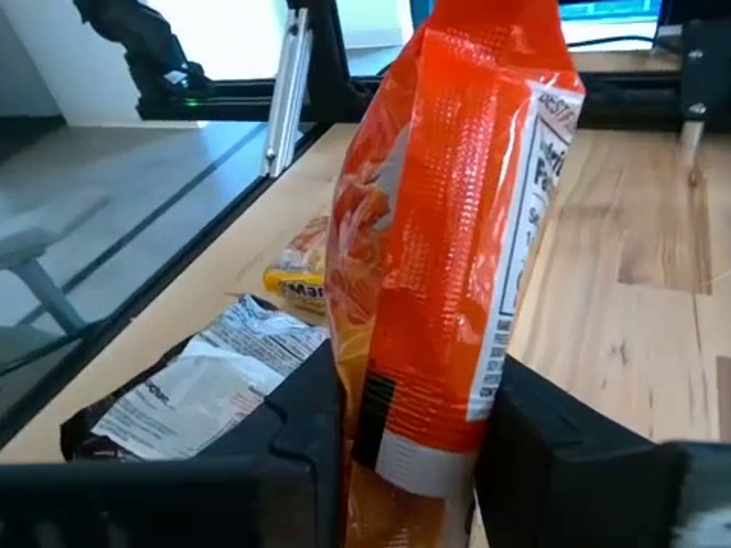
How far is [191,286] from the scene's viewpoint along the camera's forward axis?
0.335 meters

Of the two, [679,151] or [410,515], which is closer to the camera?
[410,515]

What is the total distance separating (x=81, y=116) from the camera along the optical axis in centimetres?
330.2

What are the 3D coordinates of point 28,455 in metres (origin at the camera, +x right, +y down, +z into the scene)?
(-0.174, 0.094, 0.248)

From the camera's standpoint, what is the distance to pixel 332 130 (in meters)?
0.492

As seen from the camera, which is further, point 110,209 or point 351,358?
point 110,209

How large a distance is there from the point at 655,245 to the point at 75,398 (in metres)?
0.344

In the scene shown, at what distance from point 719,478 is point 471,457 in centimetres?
4.6

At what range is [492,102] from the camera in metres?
0.070

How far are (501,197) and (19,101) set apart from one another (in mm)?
4225

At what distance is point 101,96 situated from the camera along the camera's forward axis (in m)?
3.153

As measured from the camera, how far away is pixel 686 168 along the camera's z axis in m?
0.342

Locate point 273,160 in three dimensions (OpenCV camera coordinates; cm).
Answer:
(-8.3, -10.2, 44.2)

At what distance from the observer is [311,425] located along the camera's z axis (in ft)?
0.219

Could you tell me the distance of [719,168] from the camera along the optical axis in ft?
1.100

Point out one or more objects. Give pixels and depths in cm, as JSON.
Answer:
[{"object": "red-orange packet", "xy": [421, 434], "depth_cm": 7.7}]

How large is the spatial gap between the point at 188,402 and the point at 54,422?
111mm

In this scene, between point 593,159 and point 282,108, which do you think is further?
point 282,108
